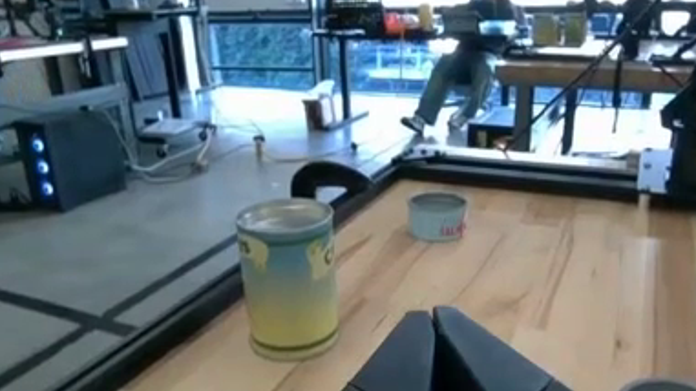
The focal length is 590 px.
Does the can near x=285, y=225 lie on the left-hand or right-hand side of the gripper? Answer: left
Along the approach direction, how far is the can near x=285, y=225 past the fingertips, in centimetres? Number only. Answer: 27.8
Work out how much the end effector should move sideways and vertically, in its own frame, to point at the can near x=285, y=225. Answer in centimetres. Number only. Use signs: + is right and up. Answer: [-7.1, -7.7]
